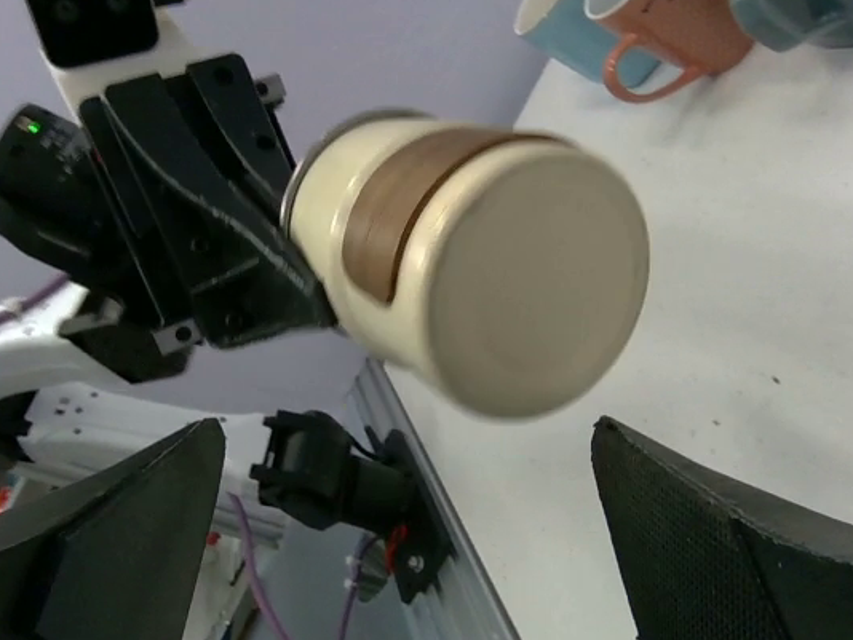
As seen in the frame, should the light blue cup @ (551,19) be carried up or down to reach the cream-based mug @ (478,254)?
down
Quick question: if the gripper goes left, does it move toward the cream-based mug? Return a boolean.
false
Tell me whether the light blue cup has to head closer to the camera or farther from the camera to reach the cream-based mug.
closer
